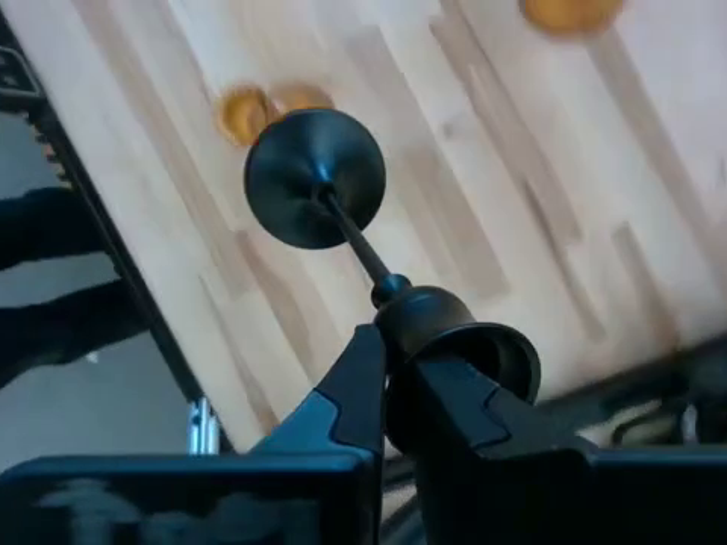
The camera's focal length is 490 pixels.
Q: Give me the depth of the surface at column 185, row 149. I need it in cm.
A: Roughly 39.9cm.
Q: Checking: how far is the tilted black thin-stemmed holder near column 318, row 179 from my camera right now? I need it in cm.
A: Roughly 21.5cm from the viewpoint.
Q: I want to know how far the surface at column 29, row 382 is from the tilted black thin-stemmed holder near column 318, row 179. I need it in cm.
A: Close to 166.6cm.
